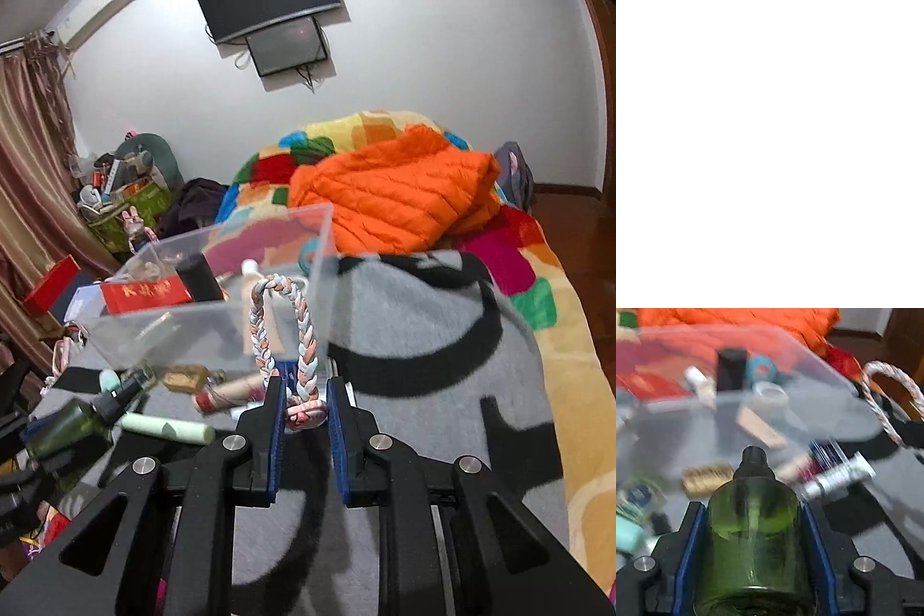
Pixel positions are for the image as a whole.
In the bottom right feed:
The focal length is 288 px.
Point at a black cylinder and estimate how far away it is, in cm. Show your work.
Location: (731, 369)
Endpoints: (715, 368), (746, 371)
Span in pixels = sqrt((746 - 715)^2 + (371 - 368)^2) = 31 px
Actual span ≈ 2.4 cm
Depth = focal length * actual span / span in pixels = 288 * 2.4 / 31 = 22.3 cm
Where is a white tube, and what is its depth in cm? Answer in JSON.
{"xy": [837, 477], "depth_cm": 23.4}
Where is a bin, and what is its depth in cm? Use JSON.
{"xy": [709, 416], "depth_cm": 19.9}
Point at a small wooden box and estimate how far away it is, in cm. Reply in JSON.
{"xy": [706, 477], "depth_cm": 22.0}
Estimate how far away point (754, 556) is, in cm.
8.6
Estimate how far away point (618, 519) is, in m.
0.172
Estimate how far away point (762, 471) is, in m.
0.128
